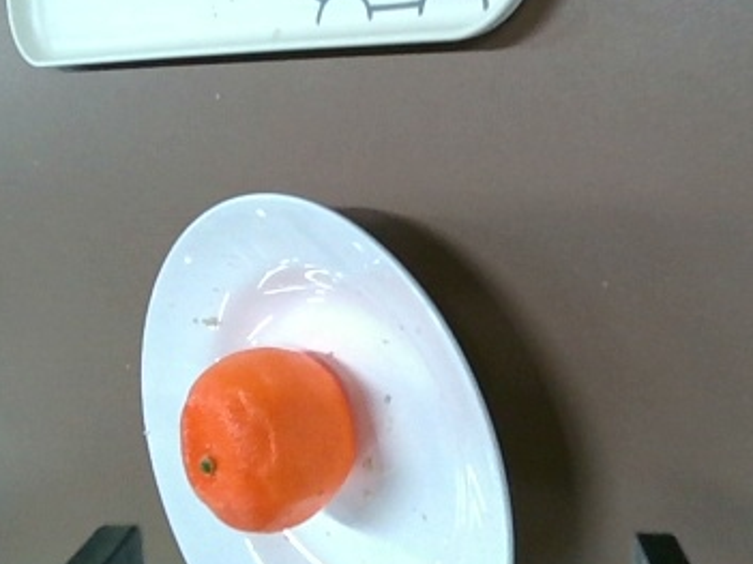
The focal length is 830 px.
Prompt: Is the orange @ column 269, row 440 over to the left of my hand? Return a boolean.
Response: true

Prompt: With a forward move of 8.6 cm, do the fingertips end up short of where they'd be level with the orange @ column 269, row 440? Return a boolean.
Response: true

